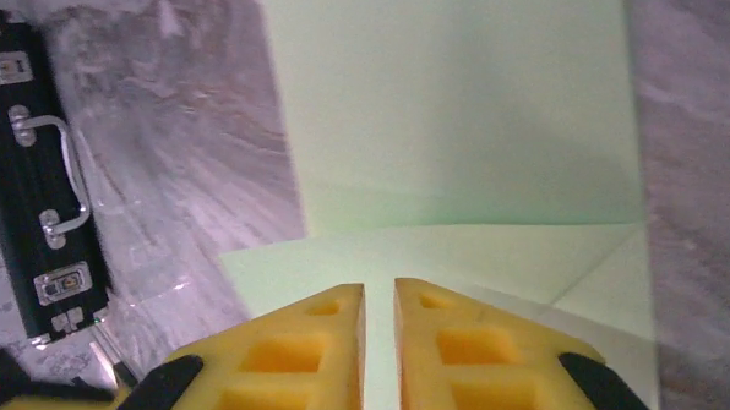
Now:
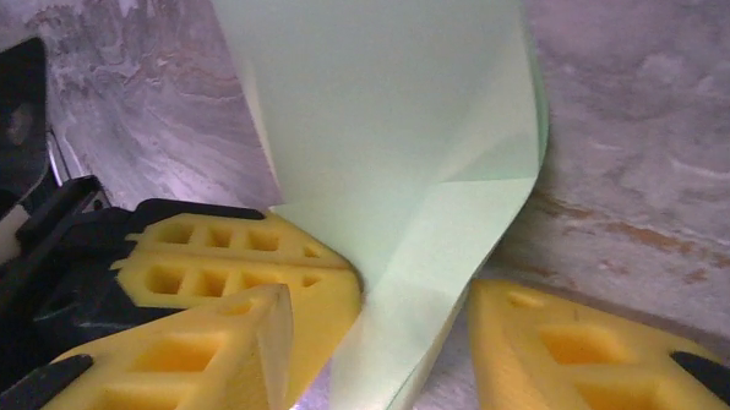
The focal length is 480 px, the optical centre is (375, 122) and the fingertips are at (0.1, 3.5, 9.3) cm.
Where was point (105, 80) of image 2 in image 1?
[134, 92]
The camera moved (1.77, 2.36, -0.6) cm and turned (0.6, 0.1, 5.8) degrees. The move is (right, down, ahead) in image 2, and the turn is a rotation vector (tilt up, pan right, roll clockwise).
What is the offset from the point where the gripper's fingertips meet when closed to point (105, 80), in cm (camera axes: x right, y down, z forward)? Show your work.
Match in image 1: (134, 92)
Lens distortion: small
Without the rotation = (134, 92) rotated by (-0.6, -0.1, -5.8) degrees = (131, 122)
Shift in y = 122 - 80 = 42 px
Pixels from centre = 122 - 122 = 0 px
Depth = (focal length · move down - pixels from centre · move ahead) / shift = (480 · 2.36 - 0 · (-0.6)) / 42 = (1132.8 - 0) / 42 = 1132.8 / 42 = 27.0 cm
Right of the camera ≈ -15.4 cm
Down from the camera ≈ -2.4 cm
From the fingertips = (right, down, depth) - fingertips = (-15.4, -2.4, 27.0) - (0.1, 3.5, 9.3) = (-15.5, -5.9, 17.7) cm
Is that point where the fingertips would close? no
